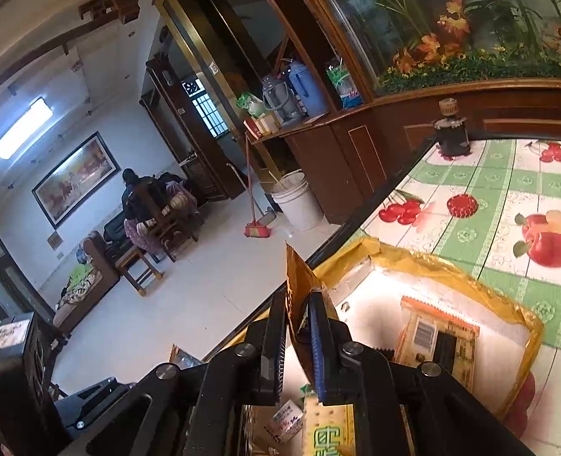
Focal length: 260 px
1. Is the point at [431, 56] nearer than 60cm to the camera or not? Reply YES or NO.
NO
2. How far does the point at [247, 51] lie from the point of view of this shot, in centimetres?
~176.5cm
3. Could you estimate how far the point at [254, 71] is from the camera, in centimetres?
~184.4cm
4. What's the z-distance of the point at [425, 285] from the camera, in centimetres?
~18.9cm
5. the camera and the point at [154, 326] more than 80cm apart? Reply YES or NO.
YES
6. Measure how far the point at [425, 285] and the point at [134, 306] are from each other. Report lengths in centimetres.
~302.7cm
